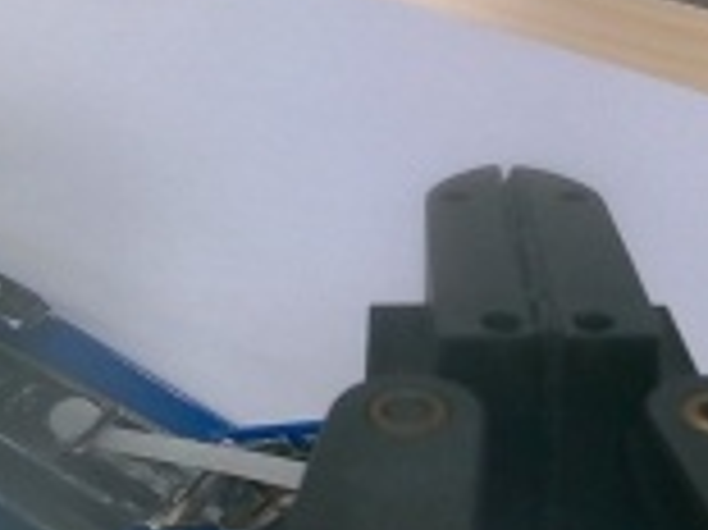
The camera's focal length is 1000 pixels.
<question>From where this photo was taken, how far away is pixel (646, 125) (cm)?</question>
<answer>I'd estimate 28.0cm.</answer>
<question>From where this photo was taken, how far away is pixel (554, 29) (cm)?</question>
<answer>I'd estimate 36.9cm.</answer>
<question>From where this photo was taken, how far away is pixel (57, 445) (cm)?</question>
<answer>I'd estimate 16.0cm.</answer>
<question>From where this photo was taken, how far away is pixel (235, 207) (cm)?</question>
<answer>I'd estimate 24.9cm.</answer>
<question>From where this photo was taken, how far away is pixel (491, 376) (cm)?</question>
<answer>I'd estimate 7.8cm.</answer>
<question>From where this photo was taken, how far away is pixel (79, 408) (cm)?</question>
<answer>I'd estimate 16.3cm.</answer>
